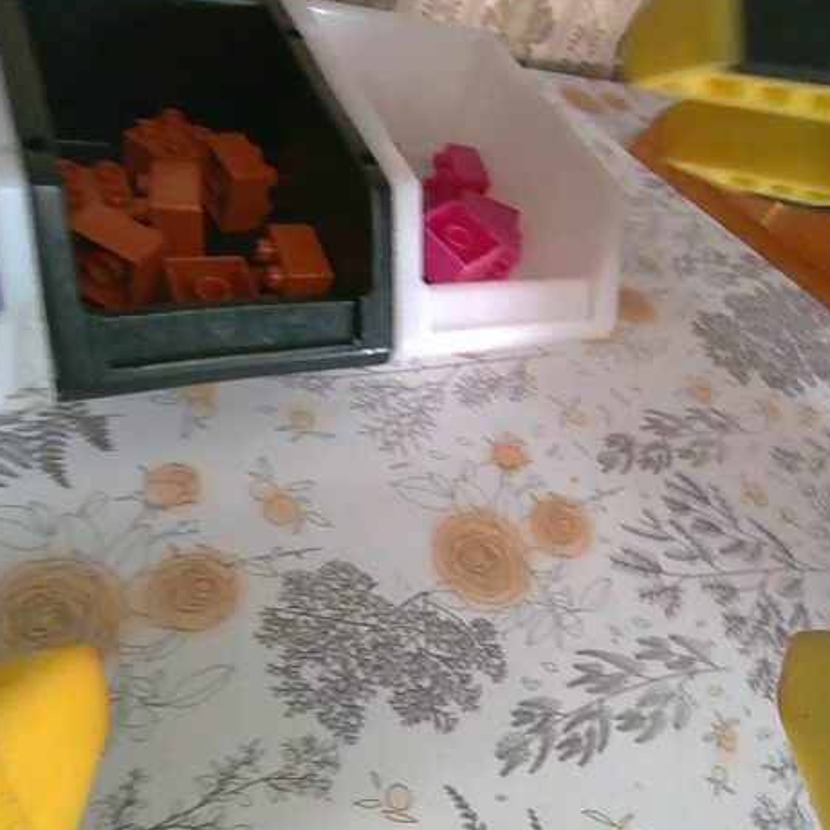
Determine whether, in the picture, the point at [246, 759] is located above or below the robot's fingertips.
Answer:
The point at [246, 759] appears below the robot's fingertips in the picture.
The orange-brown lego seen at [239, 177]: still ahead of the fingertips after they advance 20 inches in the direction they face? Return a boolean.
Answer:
False
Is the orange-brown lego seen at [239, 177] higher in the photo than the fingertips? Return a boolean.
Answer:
True.
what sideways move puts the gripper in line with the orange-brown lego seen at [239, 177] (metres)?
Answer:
About 0.085 metres to the left.
